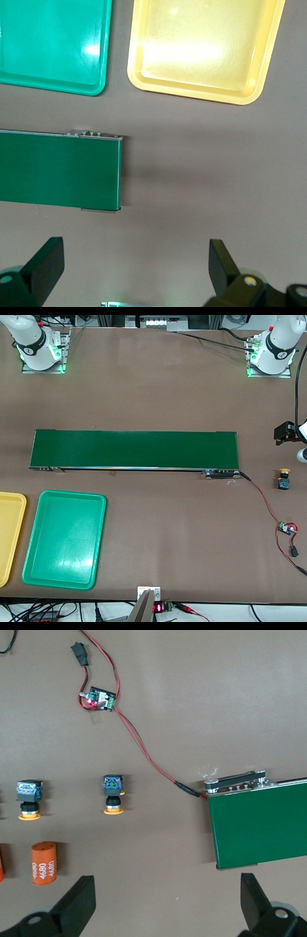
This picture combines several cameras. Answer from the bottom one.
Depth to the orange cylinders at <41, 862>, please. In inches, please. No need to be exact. 20
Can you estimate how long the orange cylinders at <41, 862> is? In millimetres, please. 88
